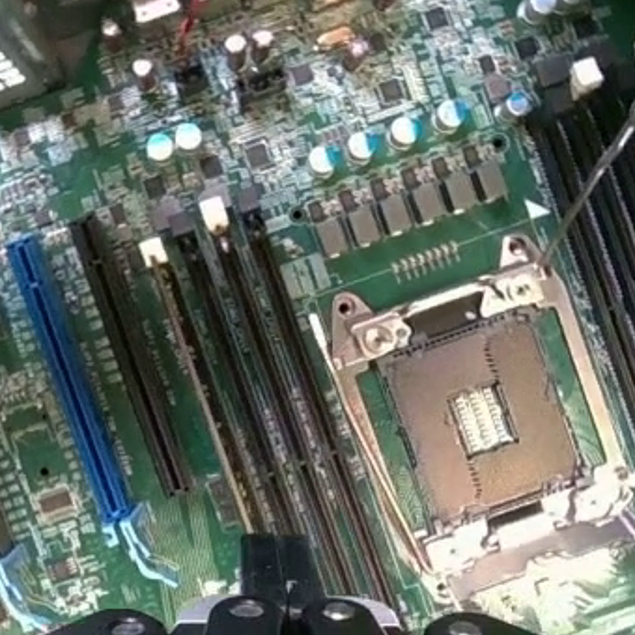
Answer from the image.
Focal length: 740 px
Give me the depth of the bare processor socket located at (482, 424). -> Somewhere near 23 cm.
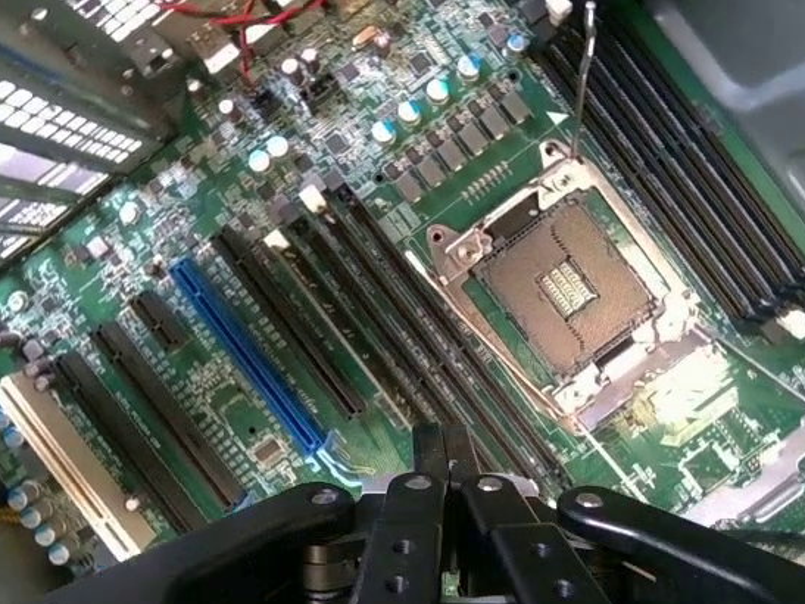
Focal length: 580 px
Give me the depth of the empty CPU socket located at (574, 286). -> Somewhere near 23 cm.
